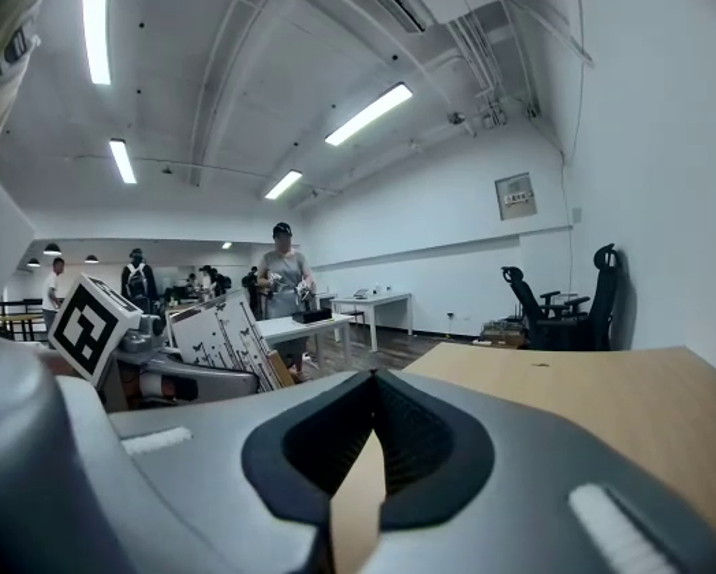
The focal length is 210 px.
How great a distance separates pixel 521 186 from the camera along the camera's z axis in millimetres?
1823

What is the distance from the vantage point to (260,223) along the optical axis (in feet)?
14.538

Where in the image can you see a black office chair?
(606, 293)

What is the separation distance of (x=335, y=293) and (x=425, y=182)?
300.9cm

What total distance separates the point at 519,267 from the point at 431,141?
209.6 cm

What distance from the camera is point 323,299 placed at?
14.793ft

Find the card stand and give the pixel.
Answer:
(223, 332)

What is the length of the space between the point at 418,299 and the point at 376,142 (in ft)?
8.243

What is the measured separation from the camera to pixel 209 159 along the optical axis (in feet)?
8.253

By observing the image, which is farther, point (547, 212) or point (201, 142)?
point (201, 142)

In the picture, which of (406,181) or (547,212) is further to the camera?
(406,181)

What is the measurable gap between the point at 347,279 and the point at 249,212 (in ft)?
8.783

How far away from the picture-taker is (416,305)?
3.233 m

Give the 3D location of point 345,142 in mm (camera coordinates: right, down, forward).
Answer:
(-228, -2124, 2668)

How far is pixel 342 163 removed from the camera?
3199 millimetres

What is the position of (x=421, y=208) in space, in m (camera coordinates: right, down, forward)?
(0.929, -1.159, 2.830)

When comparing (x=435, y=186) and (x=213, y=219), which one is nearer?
(x=435, y=186)

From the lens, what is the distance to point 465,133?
2.138 m

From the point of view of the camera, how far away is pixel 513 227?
199.1 cm
